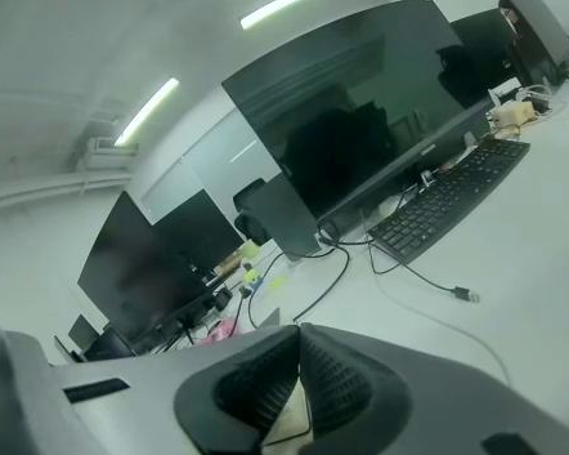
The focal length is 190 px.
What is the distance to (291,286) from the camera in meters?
0.502

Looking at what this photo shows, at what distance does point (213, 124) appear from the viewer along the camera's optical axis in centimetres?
299.4

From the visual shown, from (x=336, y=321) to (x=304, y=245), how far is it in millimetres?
303

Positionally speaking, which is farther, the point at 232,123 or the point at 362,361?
the point at 232,123

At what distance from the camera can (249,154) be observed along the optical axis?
3059mm

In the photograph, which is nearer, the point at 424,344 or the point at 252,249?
the point at 424,344

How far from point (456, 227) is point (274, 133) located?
386mm

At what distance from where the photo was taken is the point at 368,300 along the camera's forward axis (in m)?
0.287

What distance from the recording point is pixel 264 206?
55.7 cm

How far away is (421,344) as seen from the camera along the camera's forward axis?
0.555ft

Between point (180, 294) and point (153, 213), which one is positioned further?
point (153, 213)

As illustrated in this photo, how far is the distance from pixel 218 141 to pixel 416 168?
325.9cm

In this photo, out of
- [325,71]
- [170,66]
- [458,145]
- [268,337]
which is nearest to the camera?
[268,337]

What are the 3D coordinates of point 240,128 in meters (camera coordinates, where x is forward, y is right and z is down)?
(2.979, -0.737, -1.615)

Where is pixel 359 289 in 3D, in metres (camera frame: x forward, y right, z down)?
(0.325, 0.134, 0.111)

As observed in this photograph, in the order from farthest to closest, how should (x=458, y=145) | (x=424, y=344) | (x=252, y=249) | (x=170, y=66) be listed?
(x=170, y=66), (x=252, y=249), (x=458, y=145), (x=424, y=344)

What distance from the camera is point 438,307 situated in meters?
0.190

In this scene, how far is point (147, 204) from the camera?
3.427 meters

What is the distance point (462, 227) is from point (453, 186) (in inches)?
4.82

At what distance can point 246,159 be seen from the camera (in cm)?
308.2

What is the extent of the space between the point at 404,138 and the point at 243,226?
4.889 feet

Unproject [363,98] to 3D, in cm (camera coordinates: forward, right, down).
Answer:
(35.4, 16.5, -27.6)

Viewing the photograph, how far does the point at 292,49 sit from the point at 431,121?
35.6 centimetres
